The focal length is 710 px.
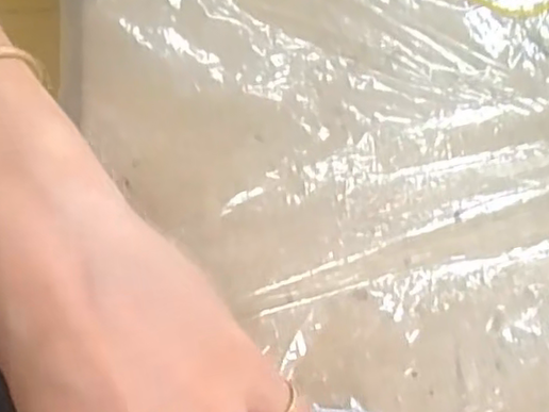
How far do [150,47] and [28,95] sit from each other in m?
0.088

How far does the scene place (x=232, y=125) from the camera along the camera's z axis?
0.919 ft

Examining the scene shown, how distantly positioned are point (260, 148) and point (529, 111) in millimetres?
111

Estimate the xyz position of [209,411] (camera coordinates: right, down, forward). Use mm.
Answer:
(-17, 53, 187)

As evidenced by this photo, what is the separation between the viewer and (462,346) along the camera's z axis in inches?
10.26

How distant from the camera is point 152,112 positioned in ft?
0.919

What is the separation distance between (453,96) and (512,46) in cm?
3.4

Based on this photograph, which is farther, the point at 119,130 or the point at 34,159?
the point at 119,130

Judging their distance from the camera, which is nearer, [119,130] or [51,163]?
[51,163]

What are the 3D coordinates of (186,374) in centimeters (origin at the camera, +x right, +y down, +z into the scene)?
(-2.3, 4.4, 19.0)

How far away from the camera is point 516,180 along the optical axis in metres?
0.277

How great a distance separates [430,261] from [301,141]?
0.222 feet

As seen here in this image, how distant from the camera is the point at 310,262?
26.3cm

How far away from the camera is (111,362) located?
185mm

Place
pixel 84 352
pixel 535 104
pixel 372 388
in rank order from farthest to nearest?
pixel 535 104 → pixel 372 388 → pixel 84 352

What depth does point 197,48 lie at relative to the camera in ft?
0.944

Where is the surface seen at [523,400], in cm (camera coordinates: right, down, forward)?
(9.0, 7.0, 25.6)

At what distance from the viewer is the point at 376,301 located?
0.266 meters

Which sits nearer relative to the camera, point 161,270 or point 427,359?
point 161,270

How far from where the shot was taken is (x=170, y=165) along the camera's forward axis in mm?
275

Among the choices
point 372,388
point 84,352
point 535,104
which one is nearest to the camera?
point 84,352

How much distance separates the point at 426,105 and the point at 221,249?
10.1 cm

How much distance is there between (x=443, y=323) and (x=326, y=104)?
3.78 inches
